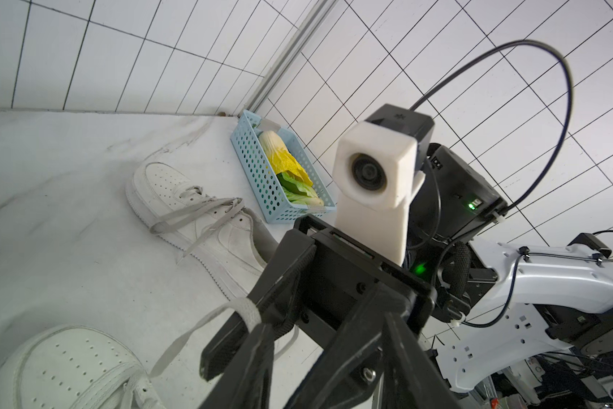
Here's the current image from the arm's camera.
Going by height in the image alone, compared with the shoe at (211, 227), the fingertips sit lower.
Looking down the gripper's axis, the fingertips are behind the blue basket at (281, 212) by 38.3 cm.
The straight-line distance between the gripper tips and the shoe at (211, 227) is 27.6 cm.
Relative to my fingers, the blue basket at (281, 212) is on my left.
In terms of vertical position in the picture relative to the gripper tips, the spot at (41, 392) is further down.
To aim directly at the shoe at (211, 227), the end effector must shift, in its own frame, down.
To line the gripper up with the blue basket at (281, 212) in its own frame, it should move 6.8 cm left and 18.1 cm down.
